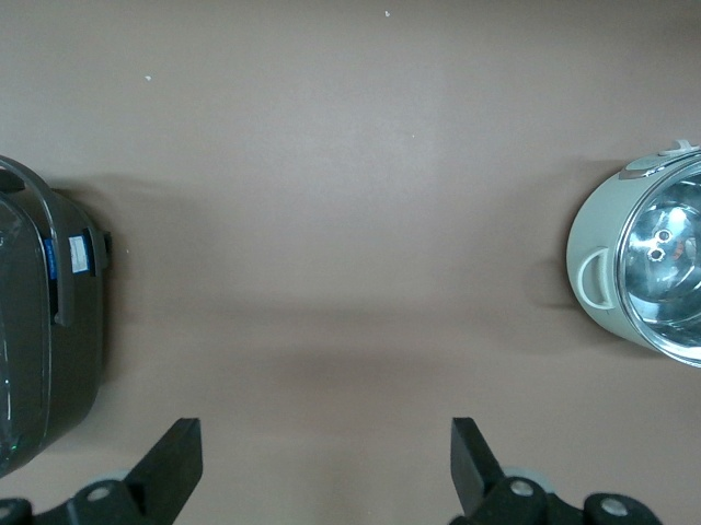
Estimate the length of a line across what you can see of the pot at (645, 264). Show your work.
Actual size ≈ 22.0 cm
Opposite edges: (633, 161), (633, 341)
Apparent size = 341 - 161 = 180 px
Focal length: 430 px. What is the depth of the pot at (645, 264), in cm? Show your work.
Distance = focal length × actual size / apparent size = 430 × 22.0 / 180 = 52.6 cm
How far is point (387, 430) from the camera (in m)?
0.639
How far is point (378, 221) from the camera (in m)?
0.599
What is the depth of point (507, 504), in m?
0.099
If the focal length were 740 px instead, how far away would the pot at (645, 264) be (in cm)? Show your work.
Distance = focal length × actual size / apparent size = 740 × 22.0 / 180 = 90.4 cm
